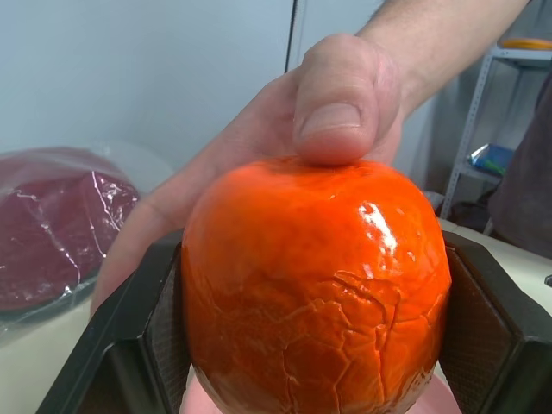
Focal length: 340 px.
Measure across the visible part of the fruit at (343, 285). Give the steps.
Physical span ≈ 5.5 cm
Endpoints: (185, 285), (448, 285)
Span in pixels = 448 - 185 = 263 px
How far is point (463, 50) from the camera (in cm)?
21.4
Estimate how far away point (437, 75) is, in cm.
20.5
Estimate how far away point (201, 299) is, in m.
0.068
